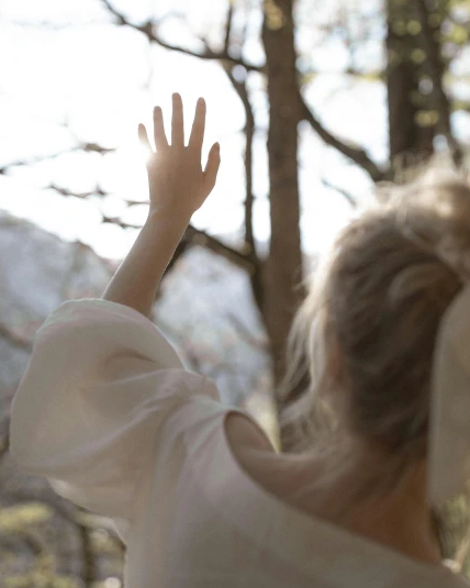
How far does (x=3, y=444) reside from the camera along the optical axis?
17.3ft

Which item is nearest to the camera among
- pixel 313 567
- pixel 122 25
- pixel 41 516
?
pixel 313 567

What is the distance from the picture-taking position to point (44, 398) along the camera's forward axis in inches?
47.3

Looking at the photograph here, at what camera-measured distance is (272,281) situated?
3289mm

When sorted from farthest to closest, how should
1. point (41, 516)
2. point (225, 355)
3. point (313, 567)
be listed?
point (225, 355)
point (41, 516)
point (313, 567)

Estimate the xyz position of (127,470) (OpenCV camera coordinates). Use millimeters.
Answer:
(-155, 257, 1156)

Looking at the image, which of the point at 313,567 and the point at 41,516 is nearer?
the point at 313,567

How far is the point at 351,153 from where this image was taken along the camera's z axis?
187 inches

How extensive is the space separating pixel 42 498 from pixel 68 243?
4.26m

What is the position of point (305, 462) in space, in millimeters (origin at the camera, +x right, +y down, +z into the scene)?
(86, 205, 965)

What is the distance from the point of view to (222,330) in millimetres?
8308

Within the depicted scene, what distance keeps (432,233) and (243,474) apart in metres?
0.37

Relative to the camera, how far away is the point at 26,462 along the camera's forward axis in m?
1.22

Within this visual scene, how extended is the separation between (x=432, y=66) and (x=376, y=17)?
107 inches

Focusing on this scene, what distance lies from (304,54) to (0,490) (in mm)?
5523

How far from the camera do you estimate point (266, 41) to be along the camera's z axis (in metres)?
3.55

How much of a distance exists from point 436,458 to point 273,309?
249 cm

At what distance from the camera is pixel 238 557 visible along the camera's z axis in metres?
0.93

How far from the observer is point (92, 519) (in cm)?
635

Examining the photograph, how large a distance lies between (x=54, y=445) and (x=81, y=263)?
15.0ft

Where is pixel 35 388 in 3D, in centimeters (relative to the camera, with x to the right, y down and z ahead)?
(-30, 14, 120)

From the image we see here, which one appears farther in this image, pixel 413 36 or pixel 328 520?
pixel 413 36

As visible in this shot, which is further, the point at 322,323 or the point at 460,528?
the point at 460,528
